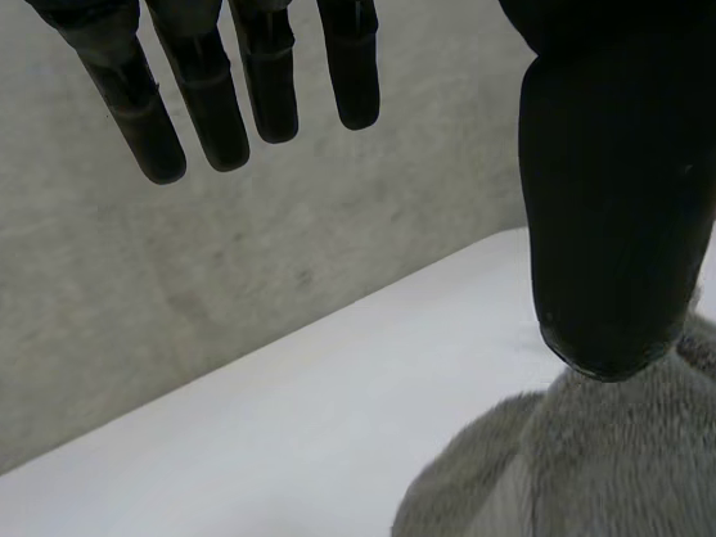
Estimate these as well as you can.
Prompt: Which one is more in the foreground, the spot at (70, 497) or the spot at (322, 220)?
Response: The spot at (70, 497).

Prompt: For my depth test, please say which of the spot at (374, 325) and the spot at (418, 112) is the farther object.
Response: The spot at (418, 112).

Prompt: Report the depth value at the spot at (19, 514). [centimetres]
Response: ~50.8 centimetres.

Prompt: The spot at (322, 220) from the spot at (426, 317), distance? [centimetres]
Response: ~23.0 centimetres.

